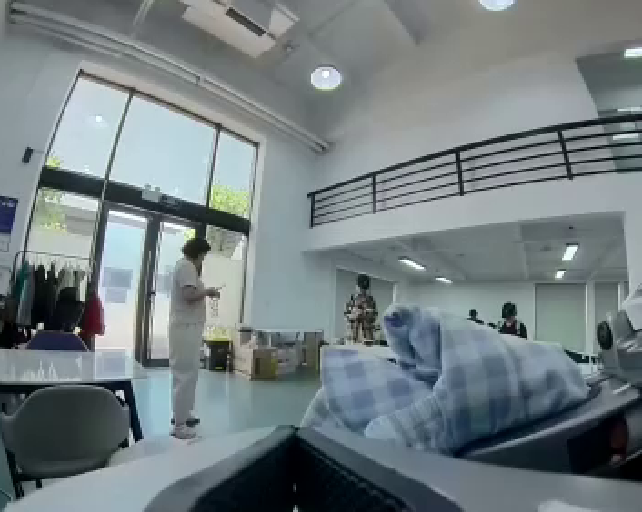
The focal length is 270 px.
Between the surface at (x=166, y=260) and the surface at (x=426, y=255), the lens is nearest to the surface at (x=166, y=260).
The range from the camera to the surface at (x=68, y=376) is 2.3 ft.
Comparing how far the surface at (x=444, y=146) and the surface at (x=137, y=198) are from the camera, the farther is the surface at (x=444, y=146).
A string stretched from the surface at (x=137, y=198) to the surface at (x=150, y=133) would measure 3.7 ft.
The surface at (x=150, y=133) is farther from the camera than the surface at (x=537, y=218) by 2.7 ft.
